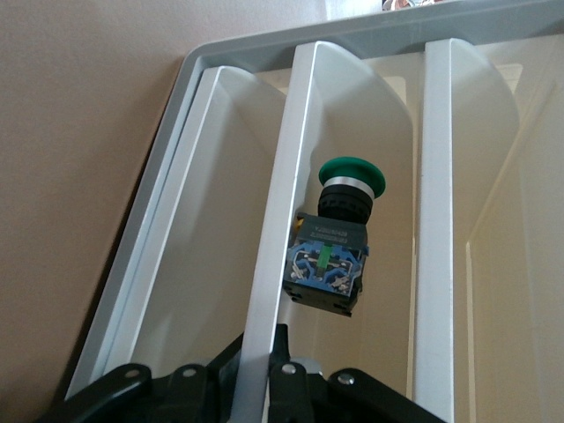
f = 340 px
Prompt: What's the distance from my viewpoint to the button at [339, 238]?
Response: 16 centimeters

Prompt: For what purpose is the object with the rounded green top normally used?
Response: It is normally pressed by hand to operate an electrical circuit, such as to start or control a machine.

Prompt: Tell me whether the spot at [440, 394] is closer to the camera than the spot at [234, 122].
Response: yes

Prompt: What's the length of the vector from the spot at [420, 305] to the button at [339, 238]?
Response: 5 centimeters

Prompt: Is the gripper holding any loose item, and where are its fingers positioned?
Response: The gripper is not holding any loose item, and its black fingers are positioned on either side of a pale divider.

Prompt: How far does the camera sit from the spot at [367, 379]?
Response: 11 centimeters

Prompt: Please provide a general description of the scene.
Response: A pale, divided container with a grey rim rests beside a brown surface. One of its compartments holds a push-button switch with a green cap and a dark body, while the compartment to its left is empty. The black fingers of a gripper are visible at the bottom of the image.

